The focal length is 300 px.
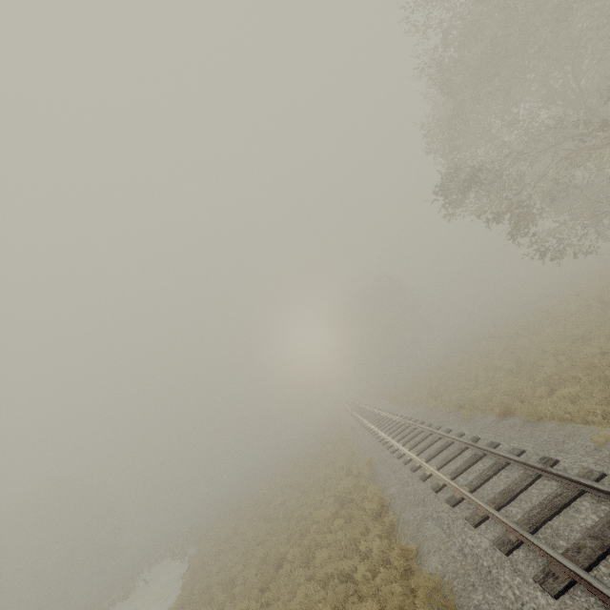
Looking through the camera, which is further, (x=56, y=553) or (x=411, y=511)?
(x=56, y=553)

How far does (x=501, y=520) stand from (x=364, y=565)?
16.1 ft

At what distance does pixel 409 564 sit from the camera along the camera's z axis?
288 inches

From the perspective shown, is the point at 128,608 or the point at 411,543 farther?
the point at 128,608

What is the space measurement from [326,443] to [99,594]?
111 ft

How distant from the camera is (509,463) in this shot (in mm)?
8141

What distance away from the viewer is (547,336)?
55.3 ft

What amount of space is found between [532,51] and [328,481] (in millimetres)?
23253

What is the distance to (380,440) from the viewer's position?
18.5m

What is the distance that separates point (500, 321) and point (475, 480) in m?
30.9

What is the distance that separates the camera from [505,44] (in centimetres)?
1329

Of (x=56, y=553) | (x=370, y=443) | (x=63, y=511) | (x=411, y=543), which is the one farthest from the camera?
(x=63, y=511)

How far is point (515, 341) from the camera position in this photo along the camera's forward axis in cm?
2172

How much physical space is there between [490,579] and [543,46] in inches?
761

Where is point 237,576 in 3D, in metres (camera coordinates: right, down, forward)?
(-3.10, 12.52, 14.08)

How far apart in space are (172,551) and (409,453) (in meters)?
34.6

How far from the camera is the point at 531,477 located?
276 inches

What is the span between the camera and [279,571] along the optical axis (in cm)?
1155

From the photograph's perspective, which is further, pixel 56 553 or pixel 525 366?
pixel 56 553

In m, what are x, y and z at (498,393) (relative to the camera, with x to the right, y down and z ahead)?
(9.31, 4.25, 14.72)

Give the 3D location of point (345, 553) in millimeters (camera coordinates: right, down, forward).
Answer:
(1327, 8134, 9992)

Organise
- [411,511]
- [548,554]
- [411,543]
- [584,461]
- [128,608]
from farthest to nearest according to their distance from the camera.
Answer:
[128,608], [411,511], [411,543], [584,461], [548,554]
